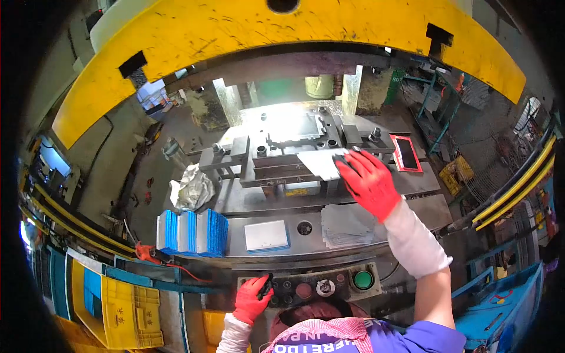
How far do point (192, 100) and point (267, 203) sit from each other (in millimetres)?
594

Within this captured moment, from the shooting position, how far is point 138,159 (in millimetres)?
2079

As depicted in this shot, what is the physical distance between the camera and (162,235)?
0.486 meters

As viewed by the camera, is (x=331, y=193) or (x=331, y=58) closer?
(x=331, y=58)

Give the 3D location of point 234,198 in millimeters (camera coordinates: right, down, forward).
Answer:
(-204, 52, 615)

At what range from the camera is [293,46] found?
20.1 cm

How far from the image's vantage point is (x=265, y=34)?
10.5cm

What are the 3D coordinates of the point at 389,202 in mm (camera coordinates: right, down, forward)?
(168, 33, 281)

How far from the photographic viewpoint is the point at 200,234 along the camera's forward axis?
19.63 inches

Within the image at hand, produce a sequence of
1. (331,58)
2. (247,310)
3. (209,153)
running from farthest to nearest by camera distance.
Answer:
(209,153) → (247,310) → (331,58)

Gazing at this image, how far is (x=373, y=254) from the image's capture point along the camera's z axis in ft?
2.163

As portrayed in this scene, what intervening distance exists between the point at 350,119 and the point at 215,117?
638mm

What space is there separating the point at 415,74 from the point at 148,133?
16.820ft

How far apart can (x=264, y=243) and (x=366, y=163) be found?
1.194 feet

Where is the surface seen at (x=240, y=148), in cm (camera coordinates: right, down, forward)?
(-15.4, -10.4, 51.8)

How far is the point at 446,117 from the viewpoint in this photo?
1831mm

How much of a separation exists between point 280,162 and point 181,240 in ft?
1.343

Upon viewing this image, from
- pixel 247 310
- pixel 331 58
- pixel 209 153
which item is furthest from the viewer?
pixel 209 153

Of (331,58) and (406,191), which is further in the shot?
(406,191)

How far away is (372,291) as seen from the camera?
1.803ft

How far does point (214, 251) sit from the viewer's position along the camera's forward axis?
0.445 m

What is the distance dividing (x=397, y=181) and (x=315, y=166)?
45.6 cm
